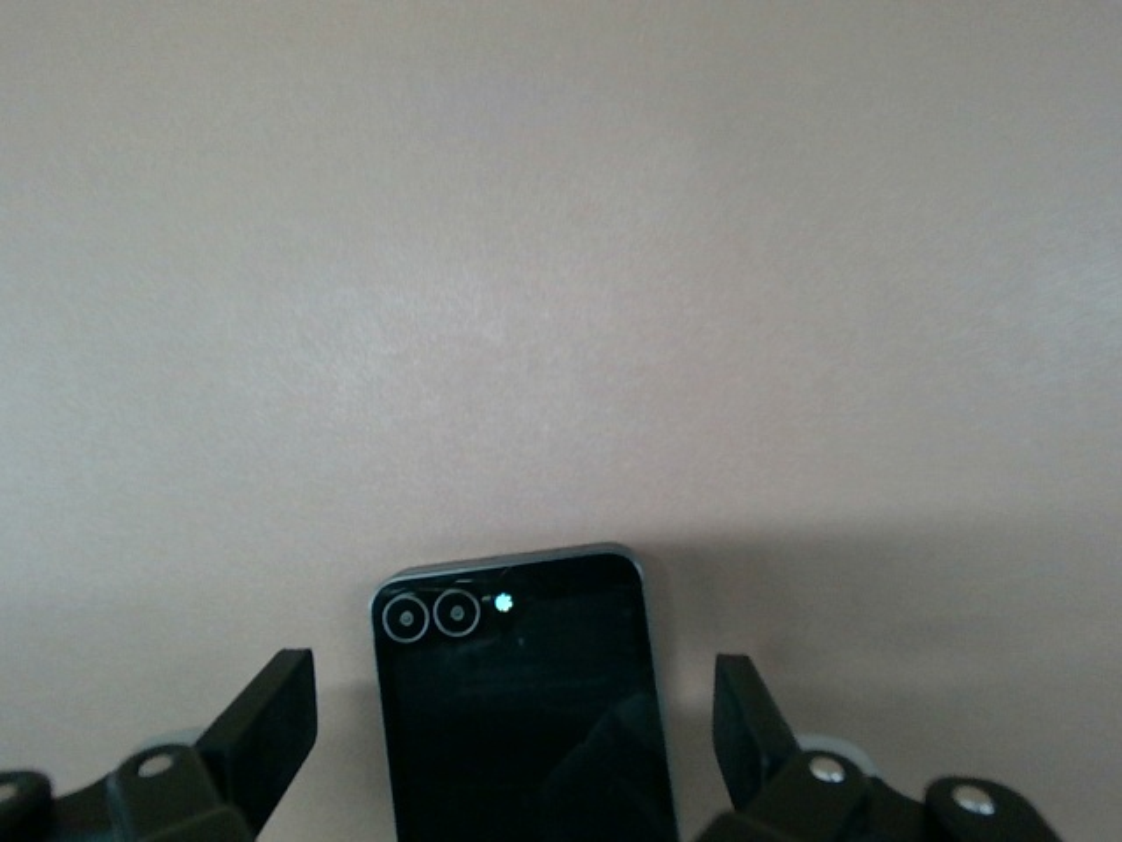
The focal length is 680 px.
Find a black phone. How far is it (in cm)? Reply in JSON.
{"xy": [523, 711], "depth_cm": 17.8}
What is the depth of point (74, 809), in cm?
10.2
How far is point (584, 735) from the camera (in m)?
0.18
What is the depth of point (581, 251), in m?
0.20
